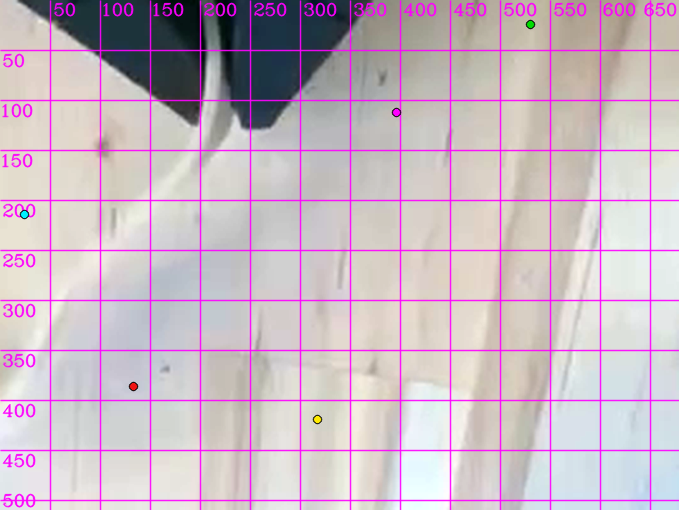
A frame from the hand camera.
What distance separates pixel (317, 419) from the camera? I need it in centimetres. around 12.1cm
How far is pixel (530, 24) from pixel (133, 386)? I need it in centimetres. around 7.5cm
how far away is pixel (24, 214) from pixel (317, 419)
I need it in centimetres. around 5.2cm
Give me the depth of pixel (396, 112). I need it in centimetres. around 10.9cm
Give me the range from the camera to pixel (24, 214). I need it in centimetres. around 11.5cm
